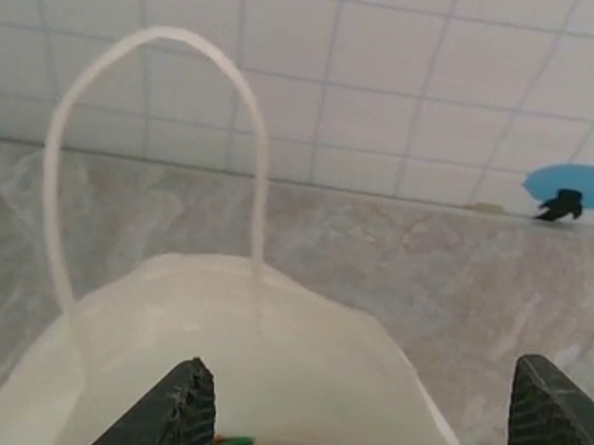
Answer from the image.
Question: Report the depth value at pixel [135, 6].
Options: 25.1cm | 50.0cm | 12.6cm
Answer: 50.0cm

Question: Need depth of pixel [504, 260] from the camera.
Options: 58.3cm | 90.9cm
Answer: 58.3cm

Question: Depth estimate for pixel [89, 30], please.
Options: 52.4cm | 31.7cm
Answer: 52.4cm

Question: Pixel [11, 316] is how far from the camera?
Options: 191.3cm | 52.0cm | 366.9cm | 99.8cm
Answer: 52.0cm

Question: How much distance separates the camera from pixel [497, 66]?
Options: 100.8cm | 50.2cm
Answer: 50.2cm

